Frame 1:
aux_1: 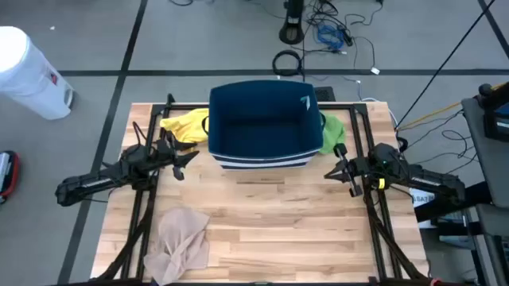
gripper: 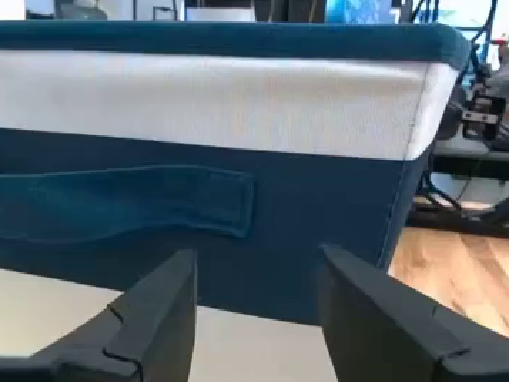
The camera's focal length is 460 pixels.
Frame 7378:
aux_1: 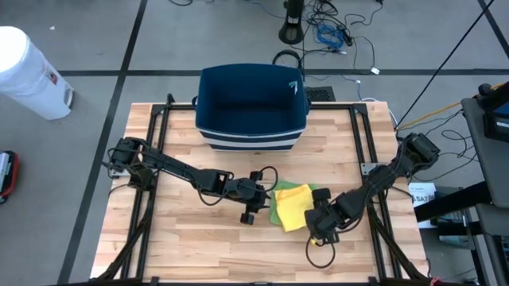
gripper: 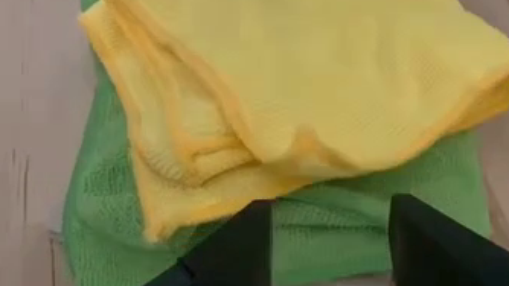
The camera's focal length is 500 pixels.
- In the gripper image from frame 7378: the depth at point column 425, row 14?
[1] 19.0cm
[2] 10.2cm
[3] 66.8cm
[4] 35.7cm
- [1] 19.0cm
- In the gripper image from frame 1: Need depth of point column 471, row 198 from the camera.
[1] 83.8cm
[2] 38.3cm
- [1] 83.8cm
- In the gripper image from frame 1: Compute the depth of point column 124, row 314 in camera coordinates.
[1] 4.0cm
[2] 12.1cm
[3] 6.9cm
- [3] 6.9cm
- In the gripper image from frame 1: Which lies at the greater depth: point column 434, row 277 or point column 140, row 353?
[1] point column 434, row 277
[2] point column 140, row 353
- [1] point column 434, row 277
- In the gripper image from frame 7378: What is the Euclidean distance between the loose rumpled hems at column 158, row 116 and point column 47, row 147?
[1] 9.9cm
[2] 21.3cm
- [1] 9.9cm
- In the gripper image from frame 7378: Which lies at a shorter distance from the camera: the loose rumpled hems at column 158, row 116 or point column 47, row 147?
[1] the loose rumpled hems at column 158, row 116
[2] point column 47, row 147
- [1] the loose rumpled hems at column 158, row 116
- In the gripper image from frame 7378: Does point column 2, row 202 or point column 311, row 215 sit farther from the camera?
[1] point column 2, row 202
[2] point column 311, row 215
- [1] point column 2, row 202
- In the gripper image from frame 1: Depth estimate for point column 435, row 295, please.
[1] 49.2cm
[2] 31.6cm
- [1] 49.2cm
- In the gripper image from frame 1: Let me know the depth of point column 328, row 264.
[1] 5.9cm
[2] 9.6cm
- [2] 9.6cm
